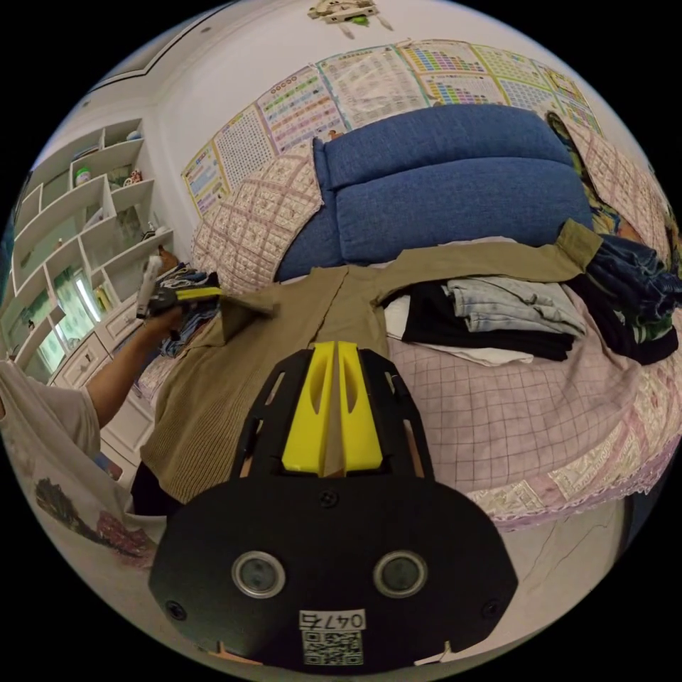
Seen from the camera, the point at (205, 222) lies at a depth of 60.9 inches.
As for the point at (368, 258) and the point at (455, 225), the farther away is the point at (368, 258).
The vector from the point at (315, 182) to the point at (193, 202) has a length of 94.0 inches.
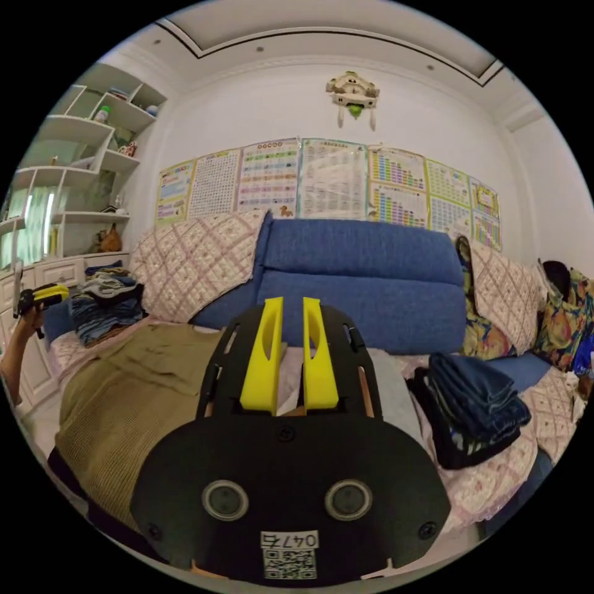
Seen from the camera, the point at (408, 408) lies at a depth of 26.2 inches.
As for the point at (150, 277) and the point at (206, 173), the farther away is the point at (206, 173).
The vector from the point at (206, 173) to the point at (329, 291) has a length of 91.7 inches.
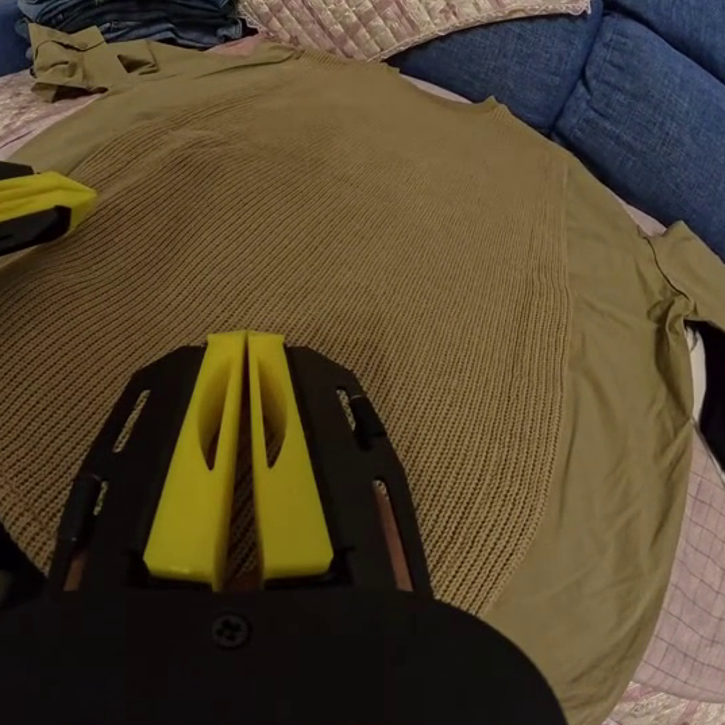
Seen from the camera, the point at (240, 107) lies at a depth of 27.4 inches.
As for the point at (351, 110) and the point at (466, 266), the farther away is the point at (351, 110).
The vector from the point at (240, 107) to the point at (88, 330) has a length of 26.0 inches.
